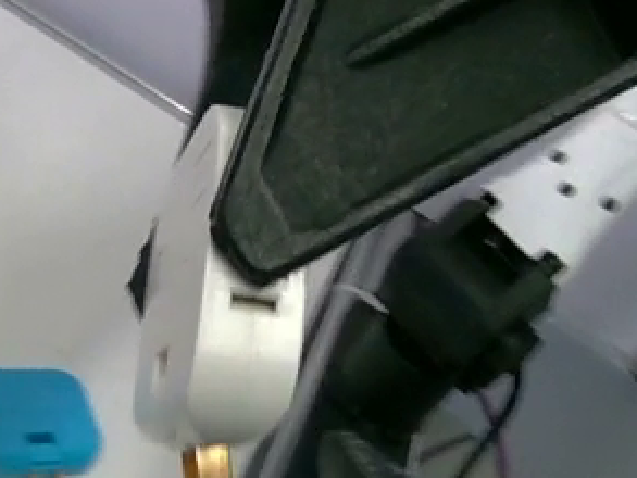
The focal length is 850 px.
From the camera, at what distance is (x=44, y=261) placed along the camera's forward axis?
498 mm

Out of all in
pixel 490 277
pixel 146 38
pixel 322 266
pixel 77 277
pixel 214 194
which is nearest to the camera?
pixel 214 194

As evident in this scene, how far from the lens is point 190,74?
785 millimetres

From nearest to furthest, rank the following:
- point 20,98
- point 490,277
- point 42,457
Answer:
point 42,457 → point 490,277 → point 20,98

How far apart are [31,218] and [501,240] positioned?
27.9 centimetres

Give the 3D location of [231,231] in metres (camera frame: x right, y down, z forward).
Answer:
(-0.013, -0.001, 0.123)

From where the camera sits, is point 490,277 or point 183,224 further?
point 490,277

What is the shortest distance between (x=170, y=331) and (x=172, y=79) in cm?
68.4

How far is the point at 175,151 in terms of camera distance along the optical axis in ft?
2.202

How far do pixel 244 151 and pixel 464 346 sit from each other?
0.348 metres

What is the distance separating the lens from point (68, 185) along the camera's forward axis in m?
0.566

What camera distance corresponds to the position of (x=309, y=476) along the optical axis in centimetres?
47.6

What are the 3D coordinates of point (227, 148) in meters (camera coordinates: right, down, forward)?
(-0.015, -0.014, 0.135)

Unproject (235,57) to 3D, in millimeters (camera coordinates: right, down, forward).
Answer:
(-20, -42, 205)

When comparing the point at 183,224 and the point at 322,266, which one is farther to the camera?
the point at 322,266

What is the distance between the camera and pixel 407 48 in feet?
0.443

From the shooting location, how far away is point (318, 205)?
0.126 meters

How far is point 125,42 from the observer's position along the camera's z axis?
0.783 meters

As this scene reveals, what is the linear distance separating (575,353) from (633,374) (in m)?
0.066

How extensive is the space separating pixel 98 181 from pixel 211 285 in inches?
19.20

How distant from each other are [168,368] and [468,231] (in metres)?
0.349

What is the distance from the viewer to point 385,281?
1.595 feet
